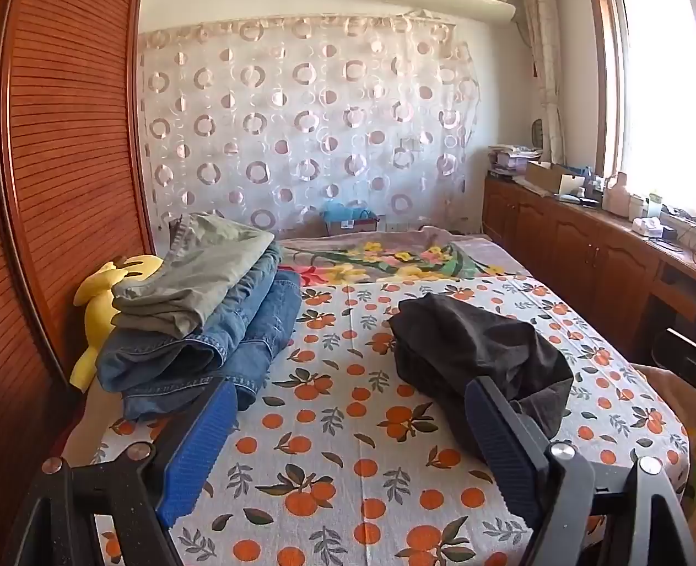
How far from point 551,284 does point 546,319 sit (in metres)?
1.47

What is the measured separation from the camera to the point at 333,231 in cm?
203.9

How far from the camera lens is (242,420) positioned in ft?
1.05

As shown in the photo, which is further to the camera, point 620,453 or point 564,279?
point 564,279

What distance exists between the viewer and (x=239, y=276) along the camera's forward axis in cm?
36.7

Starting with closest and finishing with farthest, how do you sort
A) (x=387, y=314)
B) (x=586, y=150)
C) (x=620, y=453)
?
1. (x=620, y=453)
2. (x=387, y=314)
3. (x=586, y=150)

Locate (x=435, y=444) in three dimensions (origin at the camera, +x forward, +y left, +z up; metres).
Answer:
(0.290, -0.083, -0.153)

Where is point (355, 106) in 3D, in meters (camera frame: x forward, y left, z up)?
(1.952, -0.044, 1.114)

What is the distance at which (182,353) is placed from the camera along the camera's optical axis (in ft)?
1.01

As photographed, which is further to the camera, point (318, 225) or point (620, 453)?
point (318, 225)

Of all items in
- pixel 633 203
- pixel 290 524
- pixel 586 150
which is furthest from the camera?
pixel 586 150

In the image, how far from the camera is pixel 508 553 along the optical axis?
179 mm

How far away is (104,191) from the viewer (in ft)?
2.84

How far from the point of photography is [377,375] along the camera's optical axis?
0.39 m

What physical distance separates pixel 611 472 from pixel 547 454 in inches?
0.77

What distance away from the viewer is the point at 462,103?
2002 millimetres

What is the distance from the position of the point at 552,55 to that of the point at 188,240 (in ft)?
7.93

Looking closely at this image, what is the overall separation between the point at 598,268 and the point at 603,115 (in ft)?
3.30

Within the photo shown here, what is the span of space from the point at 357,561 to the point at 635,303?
1.55 metres

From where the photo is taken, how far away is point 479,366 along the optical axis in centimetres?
30.4

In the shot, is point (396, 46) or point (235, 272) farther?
point (396, 46)

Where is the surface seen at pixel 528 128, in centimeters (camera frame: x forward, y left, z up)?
(213.0, -136.2, 118.0)

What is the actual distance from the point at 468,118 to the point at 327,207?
115.8 cm
